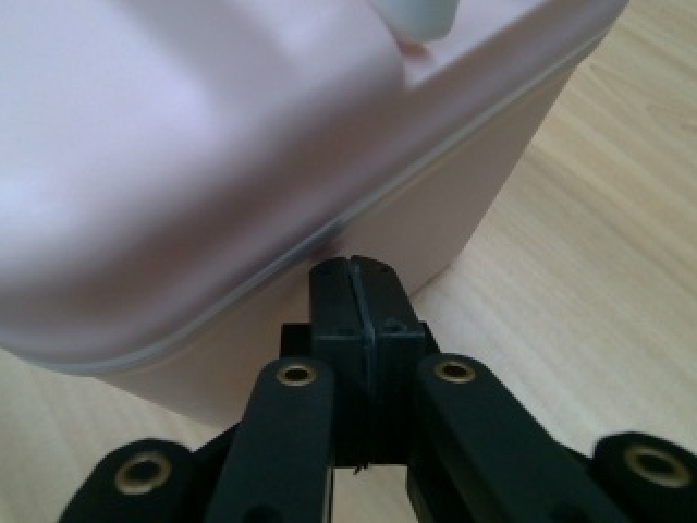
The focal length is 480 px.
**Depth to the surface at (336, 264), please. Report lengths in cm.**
9.6 cm

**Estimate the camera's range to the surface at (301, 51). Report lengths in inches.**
3.1 in

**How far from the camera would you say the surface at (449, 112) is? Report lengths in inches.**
3.5 in

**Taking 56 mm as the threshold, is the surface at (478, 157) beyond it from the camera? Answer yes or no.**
yes

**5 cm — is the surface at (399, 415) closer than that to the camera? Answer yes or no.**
no

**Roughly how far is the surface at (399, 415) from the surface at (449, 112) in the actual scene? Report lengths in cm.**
5.5 cm

